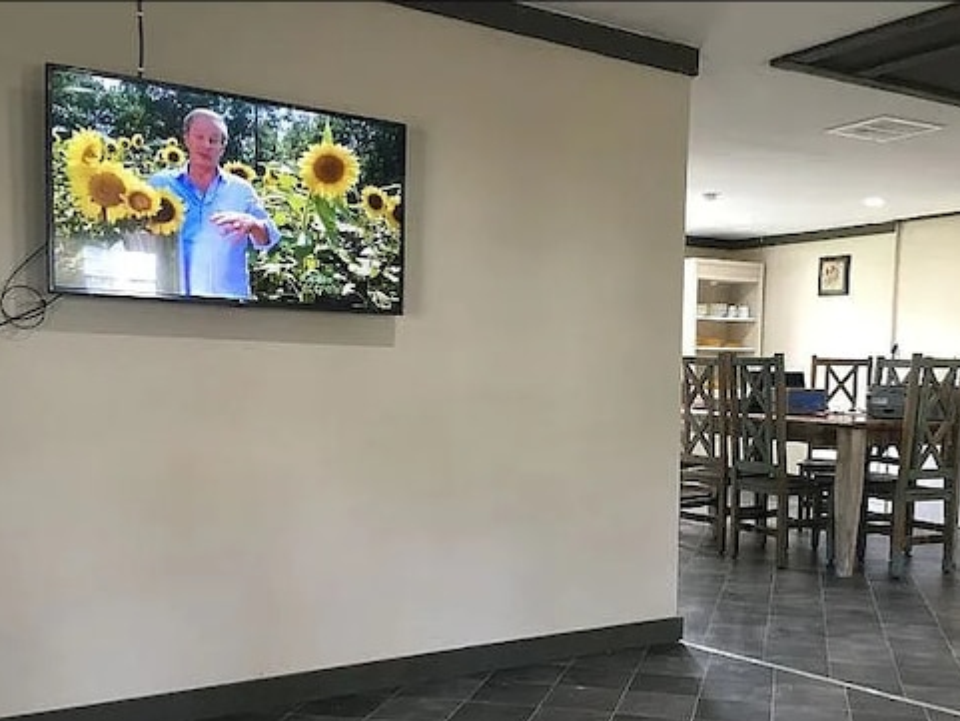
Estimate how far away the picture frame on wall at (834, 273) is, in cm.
870.3
